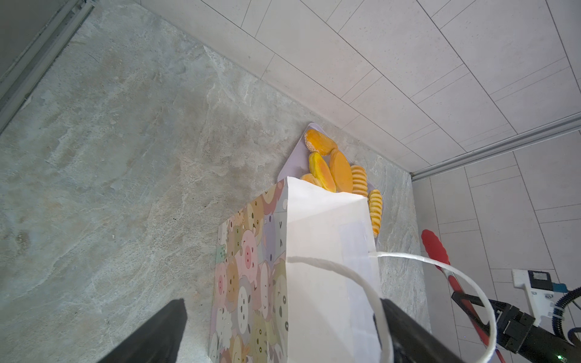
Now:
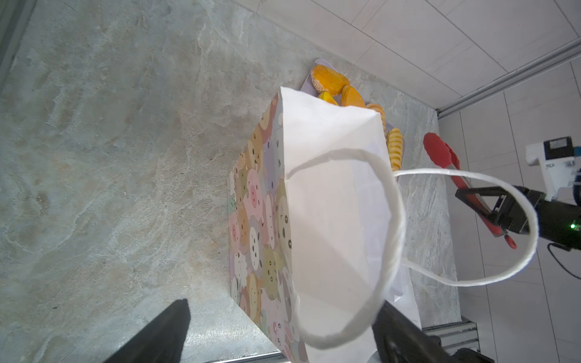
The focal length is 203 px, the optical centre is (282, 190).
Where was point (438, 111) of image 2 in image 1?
[412, 174]
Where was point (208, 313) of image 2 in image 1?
out of view
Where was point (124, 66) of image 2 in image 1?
[135, 114]
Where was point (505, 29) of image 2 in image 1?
[461, 121]
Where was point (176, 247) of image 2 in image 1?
[156, 298]
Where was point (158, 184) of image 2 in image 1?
[148, 229]
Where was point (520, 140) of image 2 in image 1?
[479, 209]
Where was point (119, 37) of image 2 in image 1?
[135, 87]
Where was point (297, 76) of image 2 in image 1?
[292, 135]
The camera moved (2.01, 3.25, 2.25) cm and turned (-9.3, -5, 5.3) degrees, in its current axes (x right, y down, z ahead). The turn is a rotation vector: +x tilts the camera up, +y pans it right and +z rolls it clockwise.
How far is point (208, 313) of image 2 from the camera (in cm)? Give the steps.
Match in image 1: out of view, so can't triangulate
Estimated depth ≈ 34.7 cm
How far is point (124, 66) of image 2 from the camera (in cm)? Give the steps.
Match in image 1: (135, 114)
Lens distortion: small, but non-square pixels can throw off triangulation
Estimated depth ≈ 35.4 cm
